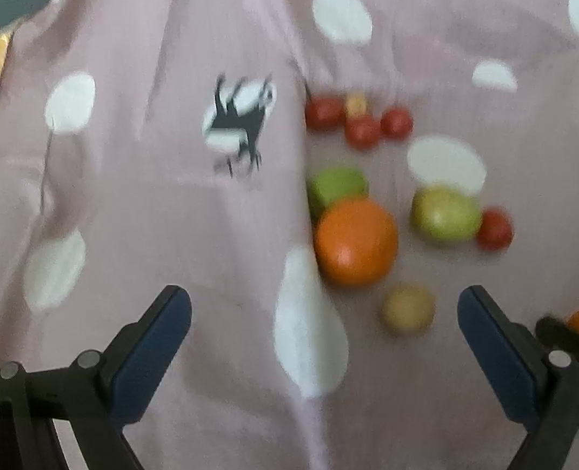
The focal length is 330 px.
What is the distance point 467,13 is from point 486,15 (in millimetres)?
24

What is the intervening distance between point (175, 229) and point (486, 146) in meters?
0.267

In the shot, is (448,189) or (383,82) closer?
(448,189)

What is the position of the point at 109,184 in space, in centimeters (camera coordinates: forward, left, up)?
(24.2, 14.8, 3.7)

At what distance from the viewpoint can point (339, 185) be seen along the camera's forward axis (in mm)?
195

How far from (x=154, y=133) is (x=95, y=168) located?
63mm

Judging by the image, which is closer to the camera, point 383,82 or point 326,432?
point 326,432

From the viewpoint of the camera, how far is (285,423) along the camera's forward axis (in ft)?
0.450

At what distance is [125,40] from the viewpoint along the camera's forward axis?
10.46 inches

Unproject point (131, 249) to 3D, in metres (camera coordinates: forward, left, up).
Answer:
(0.199, 0.103, -0.012)

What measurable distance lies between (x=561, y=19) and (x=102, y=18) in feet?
1.781

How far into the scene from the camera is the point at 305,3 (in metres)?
0.261

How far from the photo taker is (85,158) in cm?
26.1

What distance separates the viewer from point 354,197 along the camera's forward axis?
0.618 feet

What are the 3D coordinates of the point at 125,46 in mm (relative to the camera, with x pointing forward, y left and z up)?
(266, 172, 181)

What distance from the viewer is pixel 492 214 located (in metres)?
0.185

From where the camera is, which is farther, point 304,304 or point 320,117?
point 320,117

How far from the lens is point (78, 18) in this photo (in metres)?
0.259

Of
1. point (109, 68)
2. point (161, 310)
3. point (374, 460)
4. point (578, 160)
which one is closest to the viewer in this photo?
point (161, 310)

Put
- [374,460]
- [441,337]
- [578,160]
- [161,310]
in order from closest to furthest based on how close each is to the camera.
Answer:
[161,310]
[374,460]
[441,337]
[578,160]

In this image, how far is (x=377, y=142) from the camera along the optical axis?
0.246m

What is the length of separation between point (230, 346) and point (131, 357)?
0.090 m

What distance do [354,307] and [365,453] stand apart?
0.078 meters
